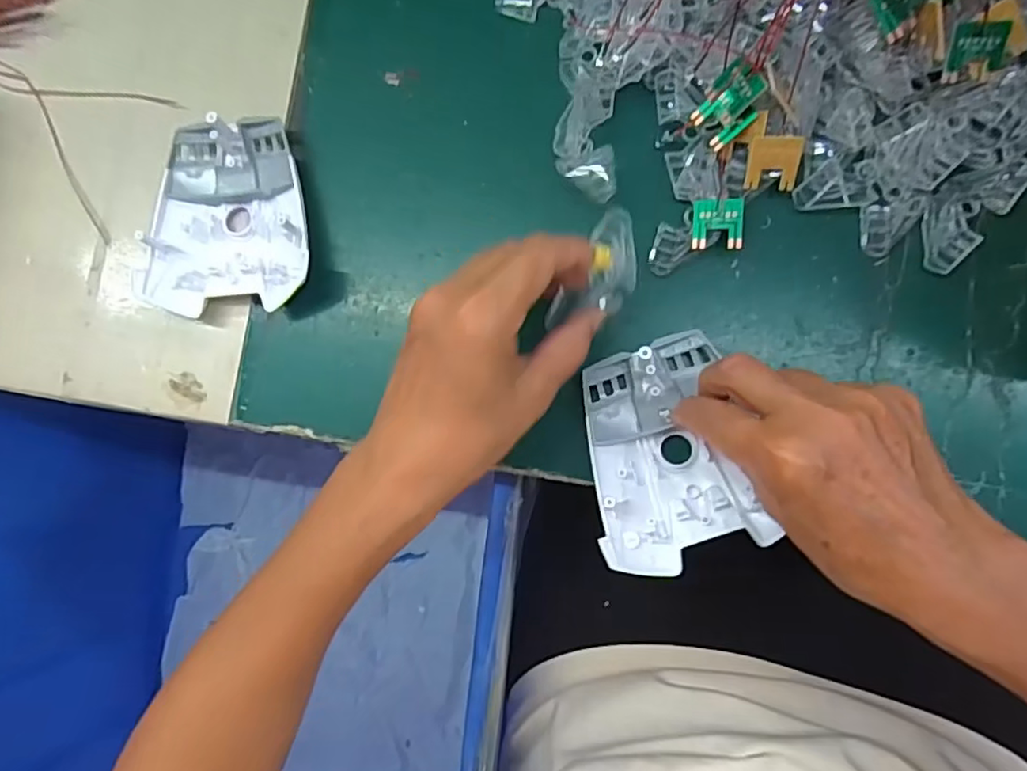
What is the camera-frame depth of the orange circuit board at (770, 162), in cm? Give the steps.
Opposite edges: (746, 162), (800, 162)
Physical size across the view: about 2.7 cm
Size in pixels = 800 - 746 = 54 px
Focal length: about 620 px
Distance = focal length * physical size / size in pixels = 620 * 2.7 / 54 = 31.0 cm
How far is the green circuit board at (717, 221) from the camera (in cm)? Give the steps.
Opposite edges: (691, 224), (743, 224)
Physical size across the view: about 2.7 cm
Size in pixels = 743 - 691 = 52 px
Distance = focal length * physical size / size in pixels = 620 * 2.7 / 52 = 32.2 cm
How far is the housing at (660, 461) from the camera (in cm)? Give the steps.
Opposite edges: (604, 358), (680, 573)
Physical size across the view: about 11.5 cm
Size in pixels = sqrt((680 - 604)^2 + (573 - 358)^2) = 228 px
Distance = focal length * physical size / size in pixels = 620 * 11.5 / 228 = 31.3 cm
